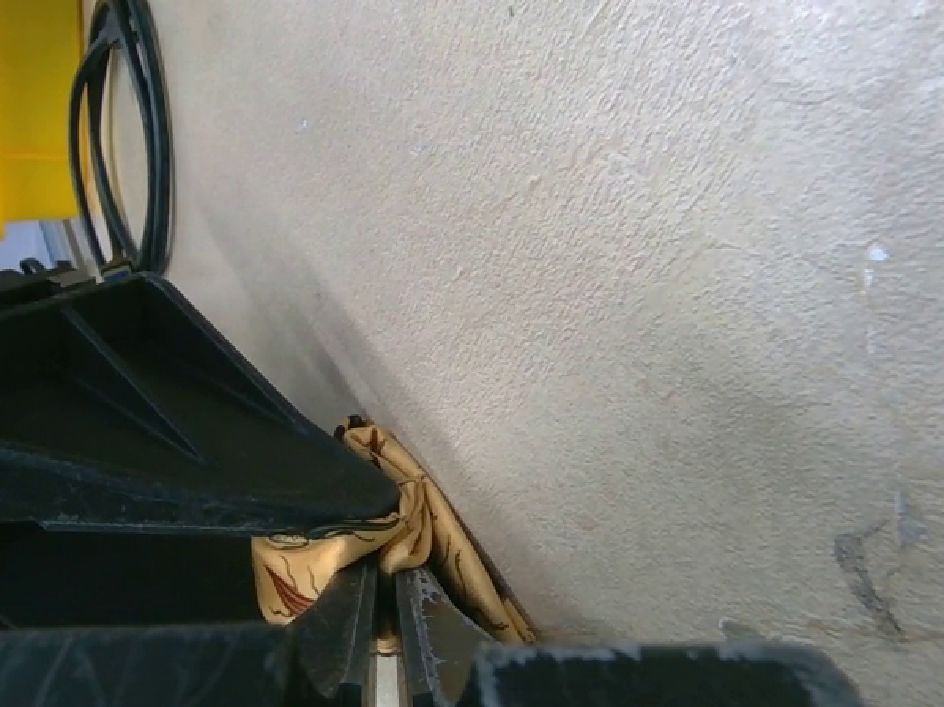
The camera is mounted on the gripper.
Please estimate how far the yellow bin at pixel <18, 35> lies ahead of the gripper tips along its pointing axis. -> 33.5 centimeters
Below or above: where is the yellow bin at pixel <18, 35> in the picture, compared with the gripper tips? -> above
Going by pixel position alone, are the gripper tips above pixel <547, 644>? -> yes
